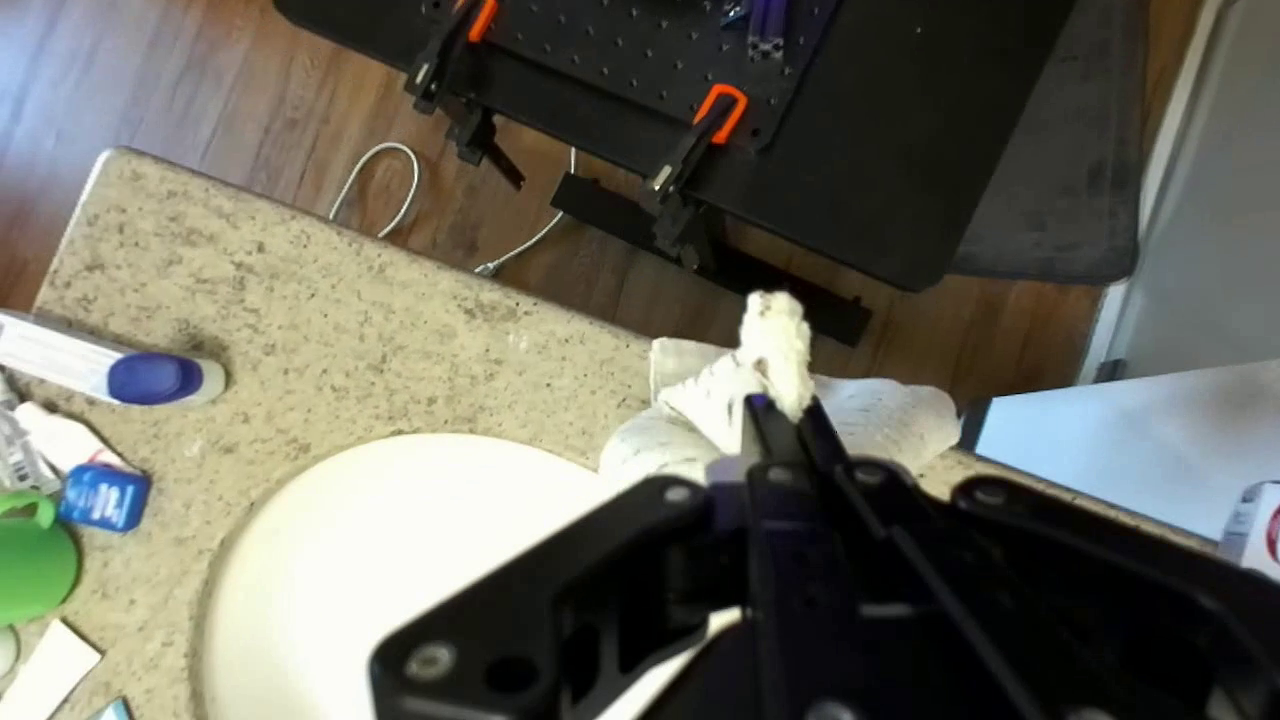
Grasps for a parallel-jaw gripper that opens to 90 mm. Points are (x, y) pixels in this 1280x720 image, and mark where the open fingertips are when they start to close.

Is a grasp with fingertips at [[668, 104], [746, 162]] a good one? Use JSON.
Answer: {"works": true}

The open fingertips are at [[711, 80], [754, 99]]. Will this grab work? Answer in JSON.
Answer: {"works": false, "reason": "off_balance"}

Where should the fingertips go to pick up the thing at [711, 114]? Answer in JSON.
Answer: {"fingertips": [[674, 139], [715, 161]]}

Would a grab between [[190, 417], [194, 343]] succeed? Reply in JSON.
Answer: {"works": true}

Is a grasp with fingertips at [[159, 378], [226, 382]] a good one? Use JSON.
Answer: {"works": false, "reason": "finger_hits_object"}

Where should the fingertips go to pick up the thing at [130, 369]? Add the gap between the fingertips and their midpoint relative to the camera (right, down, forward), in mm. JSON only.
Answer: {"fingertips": [[171, 421], [172, 342]], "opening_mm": 55, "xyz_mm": [-333, 14, 516]}

